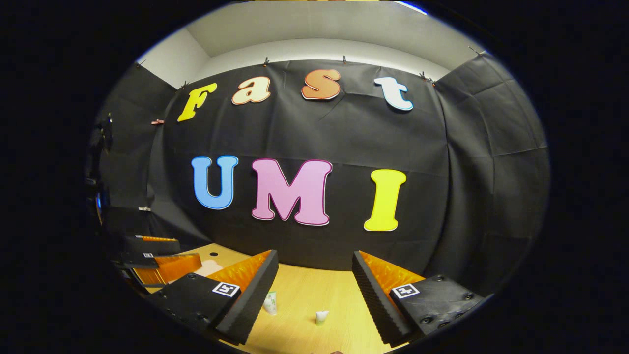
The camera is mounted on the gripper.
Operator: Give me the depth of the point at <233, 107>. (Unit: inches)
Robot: 27.1 inches.
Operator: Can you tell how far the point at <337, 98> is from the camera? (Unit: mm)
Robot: 646 millimeters.
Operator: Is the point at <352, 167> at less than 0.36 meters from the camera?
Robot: No.
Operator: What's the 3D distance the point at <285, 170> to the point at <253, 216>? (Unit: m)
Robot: 0.291 meters.
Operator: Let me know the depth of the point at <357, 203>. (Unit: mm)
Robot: 628 millimeters.
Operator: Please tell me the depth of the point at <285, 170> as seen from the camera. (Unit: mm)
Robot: 651 millimeters.
